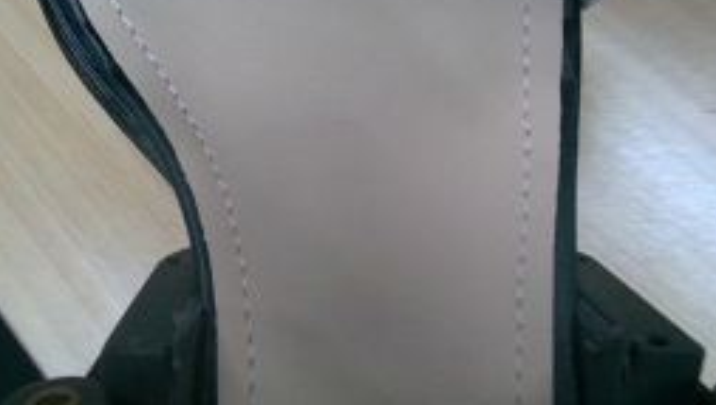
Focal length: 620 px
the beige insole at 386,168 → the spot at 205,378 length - 38 mm.
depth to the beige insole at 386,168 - 86 mm.
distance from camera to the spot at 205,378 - 80 mm.
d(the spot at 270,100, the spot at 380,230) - 23 mm.
